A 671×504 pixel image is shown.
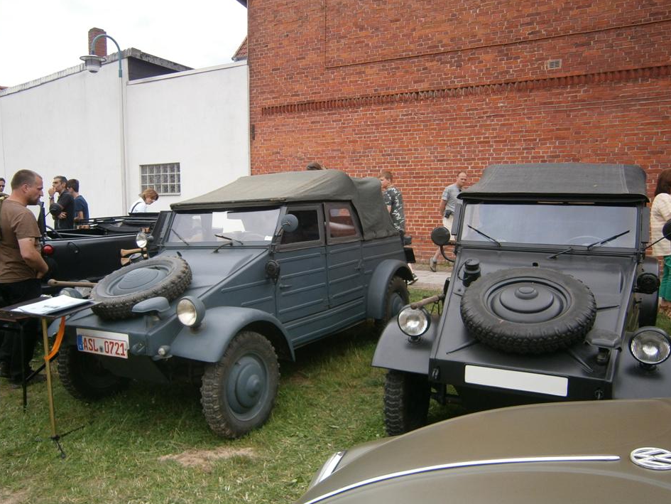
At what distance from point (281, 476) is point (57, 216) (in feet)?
18.5

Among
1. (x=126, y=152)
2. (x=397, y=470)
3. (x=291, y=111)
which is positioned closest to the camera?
(x=397, y=470)

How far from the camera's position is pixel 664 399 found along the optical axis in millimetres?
2023

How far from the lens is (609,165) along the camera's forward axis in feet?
15.6

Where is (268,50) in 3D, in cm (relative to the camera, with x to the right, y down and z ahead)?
(-148, -444, 1218)

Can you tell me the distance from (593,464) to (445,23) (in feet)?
33.6

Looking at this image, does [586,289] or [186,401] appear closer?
[586,289]

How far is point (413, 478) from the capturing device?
1616mm

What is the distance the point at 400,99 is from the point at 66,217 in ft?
21.3

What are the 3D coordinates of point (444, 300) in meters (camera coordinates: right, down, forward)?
(0.78, 0.35, 3.93)

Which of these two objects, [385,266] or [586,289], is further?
[385,266]

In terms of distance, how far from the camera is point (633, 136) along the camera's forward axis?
920 cm

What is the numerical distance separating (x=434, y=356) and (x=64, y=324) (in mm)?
2658

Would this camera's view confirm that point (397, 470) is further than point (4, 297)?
No

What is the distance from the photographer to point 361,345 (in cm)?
619

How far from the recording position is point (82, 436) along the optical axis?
3973 millimetres

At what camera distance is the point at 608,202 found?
4.06 m

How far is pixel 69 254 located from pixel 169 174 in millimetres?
8147

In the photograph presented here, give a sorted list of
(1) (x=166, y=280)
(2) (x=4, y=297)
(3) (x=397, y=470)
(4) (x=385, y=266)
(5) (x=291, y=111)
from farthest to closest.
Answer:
1. (5) (x=291, y=111)
2. (4) (x=385, y=266)
3. (2) (x=4, y=297)
4. (1) (x=166, y=280)
5. (3) (x=397, y=470)

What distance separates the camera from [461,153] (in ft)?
34.3

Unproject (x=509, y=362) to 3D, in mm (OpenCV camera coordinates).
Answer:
(1000, 633, 3151)

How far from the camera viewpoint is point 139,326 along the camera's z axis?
12.4 feet

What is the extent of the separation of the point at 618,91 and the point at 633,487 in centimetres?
950
